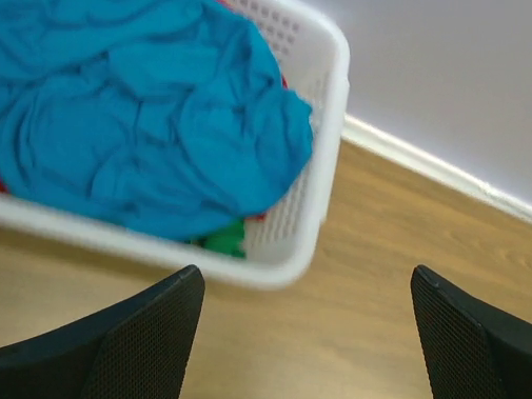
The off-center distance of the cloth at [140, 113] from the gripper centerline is 5.4in to the left.
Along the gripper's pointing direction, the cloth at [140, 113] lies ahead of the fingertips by 7.7in.
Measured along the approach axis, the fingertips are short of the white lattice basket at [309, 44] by 11.8in.
